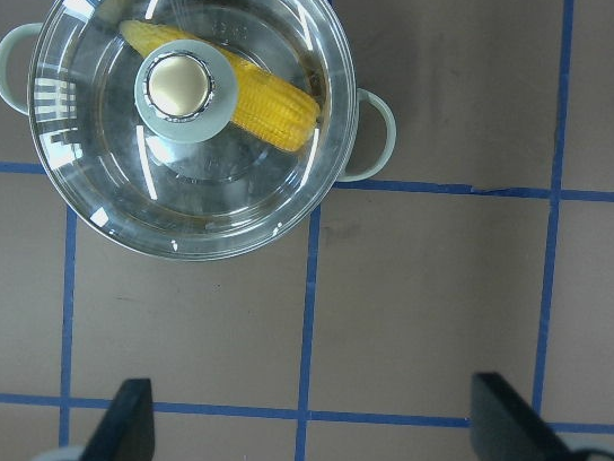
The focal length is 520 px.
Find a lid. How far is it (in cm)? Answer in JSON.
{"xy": [245, 199], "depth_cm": 44.1}
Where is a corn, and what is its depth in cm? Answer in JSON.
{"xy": [261, 112], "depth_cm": 42.0}
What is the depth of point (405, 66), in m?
0.510
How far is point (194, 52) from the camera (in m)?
0.340
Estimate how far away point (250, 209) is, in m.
0.423
